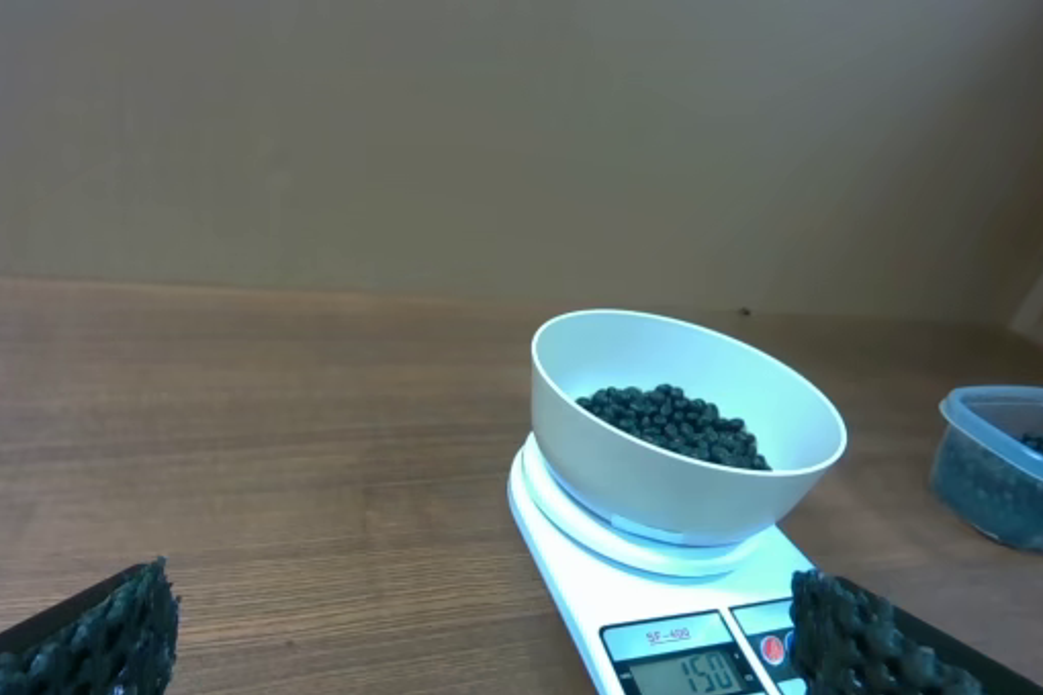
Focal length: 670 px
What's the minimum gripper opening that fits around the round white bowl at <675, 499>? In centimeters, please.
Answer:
13.5 cm.
